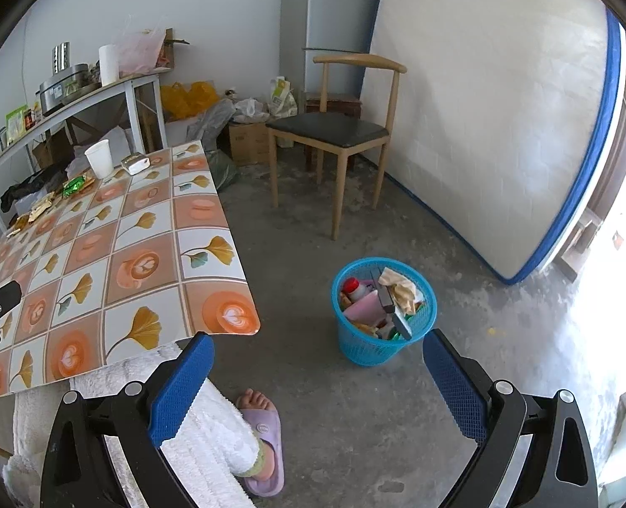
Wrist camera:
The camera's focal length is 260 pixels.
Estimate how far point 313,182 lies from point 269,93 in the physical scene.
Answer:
~46.2 inches
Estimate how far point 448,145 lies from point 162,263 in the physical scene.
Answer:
~46.3 inches
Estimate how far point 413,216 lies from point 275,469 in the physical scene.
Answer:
~45.4 inches
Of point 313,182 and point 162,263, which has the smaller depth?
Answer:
Point 162,263
